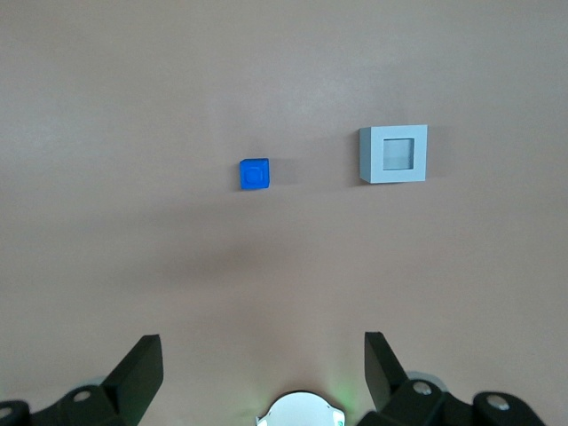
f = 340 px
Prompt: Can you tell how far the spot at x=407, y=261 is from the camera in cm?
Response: 67.3 cm.

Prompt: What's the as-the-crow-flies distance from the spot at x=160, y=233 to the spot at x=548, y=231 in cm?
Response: 75.6 cm.

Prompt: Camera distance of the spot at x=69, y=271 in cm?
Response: 65.9 cm.

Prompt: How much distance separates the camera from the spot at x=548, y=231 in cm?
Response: 66.8 cm.

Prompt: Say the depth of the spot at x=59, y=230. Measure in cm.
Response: 64.2 cm.

